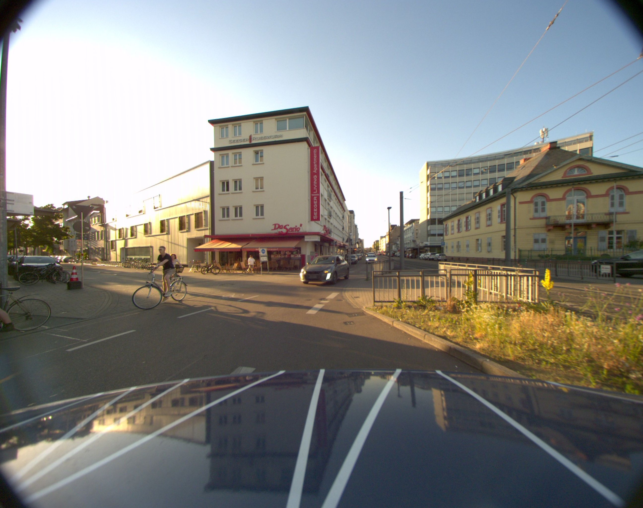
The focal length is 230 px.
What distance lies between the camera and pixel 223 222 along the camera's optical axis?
79.2 ft

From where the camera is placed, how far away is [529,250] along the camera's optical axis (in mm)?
24531

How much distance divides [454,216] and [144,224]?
54.9 m

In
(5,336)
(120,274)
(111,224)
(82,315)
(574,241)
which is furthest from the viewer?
(111,224)

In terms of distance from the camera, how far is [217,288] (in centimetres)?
1135

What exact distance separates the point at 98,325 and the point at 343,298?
6.95 meters

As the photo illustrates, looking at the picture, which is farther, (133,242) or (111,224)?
(111,224)

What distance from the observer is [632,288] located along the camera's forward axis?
31.7ft

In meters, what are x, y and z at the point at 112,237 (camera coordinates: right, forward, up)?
(-41.11, 44.22, 3.67)

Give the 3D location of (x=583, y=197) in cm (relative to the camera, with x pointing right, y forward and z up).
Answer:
(2739, 2374, 617)

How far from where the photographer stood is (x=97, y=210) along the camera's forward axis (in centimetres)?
5538

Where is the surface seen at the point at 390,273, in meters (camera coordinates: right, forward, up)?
(4.73, 15.77, -1.19)

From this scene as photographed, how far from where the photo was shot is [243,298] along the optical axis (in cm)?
868

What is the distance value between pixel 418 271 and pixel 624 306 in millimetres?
15776

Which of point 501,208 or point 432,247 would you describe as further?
point 432,247

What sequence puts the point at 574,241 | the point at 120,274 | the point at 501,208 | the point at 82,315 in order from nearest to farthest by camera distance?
1. the point at 82,315
2. the point at 120,274
3. the point at 574,241
4. the point at 501,208

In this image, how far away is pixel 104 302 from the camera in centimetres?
838

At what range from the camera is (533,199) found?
1001 inches

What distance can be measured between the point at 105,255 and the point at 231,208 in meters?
41.7

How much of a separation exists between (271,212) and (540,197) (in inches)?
1219

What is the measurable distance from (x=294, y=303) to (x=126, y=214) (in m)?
47.1

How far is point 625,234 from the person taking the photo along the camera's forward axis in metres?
22.3

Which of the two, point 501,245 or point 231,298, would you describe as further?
point 501,245
